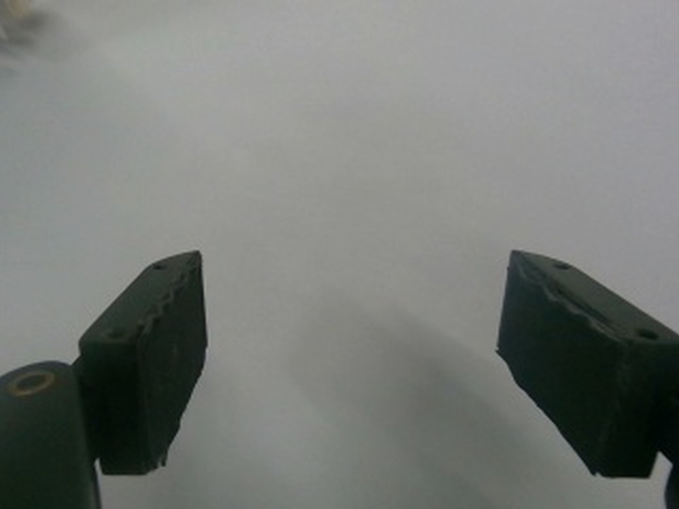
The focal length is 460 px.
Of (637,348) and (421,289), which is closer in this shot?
(637,348)

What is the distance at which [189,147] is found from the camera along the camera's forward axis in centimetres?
16.3

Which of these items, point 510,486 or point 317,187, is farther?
point 317,187

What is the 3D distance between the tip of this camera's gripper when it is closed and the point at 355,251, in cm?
3.2

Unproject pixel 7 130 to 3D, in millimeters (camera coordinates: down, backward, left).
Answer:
(-47, -167, 126)

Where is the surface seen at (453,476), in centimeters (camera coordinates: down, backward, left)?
(5.5, -11.6, -2.8)

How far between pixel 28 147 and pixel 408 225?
0.463 ft

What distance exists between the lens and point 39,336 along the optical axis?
13.1 cm

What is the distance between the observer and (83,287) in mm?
138

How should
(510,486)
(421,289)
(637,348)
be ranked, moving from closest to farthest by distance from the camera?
(637,348), (510,486), (421,289)

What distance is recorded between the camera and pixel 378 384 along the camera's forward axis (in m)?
0.13

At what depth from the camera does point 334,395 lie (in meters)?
0.12

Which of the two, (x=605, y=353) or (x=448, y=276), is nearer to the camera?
(x=605, y=353)

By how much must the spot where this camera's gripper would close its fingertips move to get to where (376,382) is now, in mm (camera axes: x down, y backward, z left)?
(28, -13, -8)

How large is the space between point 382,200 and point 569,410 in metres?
0.09

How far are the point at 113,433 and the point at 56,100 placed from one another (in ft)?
0.52

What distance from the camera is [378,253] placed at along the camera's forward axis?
144mm

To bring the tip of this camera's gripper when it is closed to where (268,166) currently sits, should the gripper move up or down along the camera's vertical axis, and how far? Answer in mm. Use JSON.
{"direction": "up", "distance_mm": 37}

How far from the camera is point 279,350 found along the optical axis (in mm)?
130

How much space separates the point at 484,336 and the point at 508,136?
0.07 meters

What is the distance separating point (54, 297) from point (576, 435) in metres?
0.14

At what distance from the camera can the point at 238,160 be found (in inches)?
6.29

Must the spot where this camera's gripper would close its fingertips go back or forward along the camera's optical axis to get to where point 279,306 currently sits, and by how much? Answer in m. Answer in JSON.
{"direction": "forward", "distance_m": 0.023}

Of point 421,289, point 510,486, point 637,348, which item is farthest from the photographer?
point 421,289

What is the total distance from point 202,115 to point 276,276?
73 mm

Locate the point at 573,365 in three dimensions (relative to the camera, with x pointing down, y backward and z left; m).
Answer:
(0.018, -0.077, -0.038)

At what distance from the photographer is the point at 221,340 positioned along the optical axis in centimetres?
13.1
